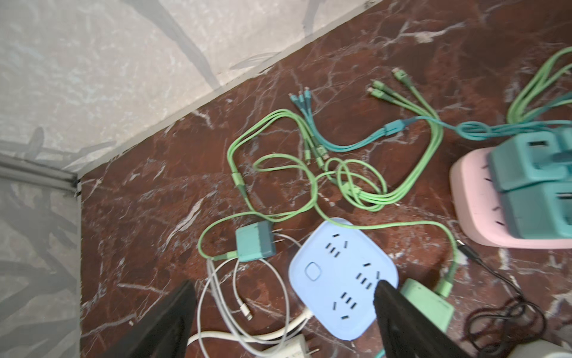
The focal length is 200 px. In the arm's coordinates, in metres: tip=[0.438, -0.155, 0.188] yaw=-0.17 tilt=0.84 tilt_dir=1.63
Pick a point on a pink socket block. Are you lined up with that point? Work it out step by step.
Pink socket block: pixel (475, 195)
Where the gripper would land, going straight down: (314, 271)
Gap right in the picture ≈ 0.173 m
Gap up in the picture ≈ 0.068 m
Picture right, in the arm's axes = (cos(yaw), sin(yaw)) = (cos(-0.17), sin(-0.17)) = (0.986, -0.169)
Picture up, in the arm's axes = (-sin(yaw), cos(yaw)) = (0.169, 0.986)
Move = gap right * picture right + gap up * picture up = 0.173 * (0.986, -0.169) + 0.068 * (0.169, 0.986) = (0.182, 0.038) m
New position = tip + move = (0.438, -0.155) + (0.182, 0.038) = (0.620, -0.117) m
Distance to move = sqrt(0.182^2 + 0.038^2) = 0.186 m
Lined up (within 0.02 m)? 0.186 >= 0.02, so no
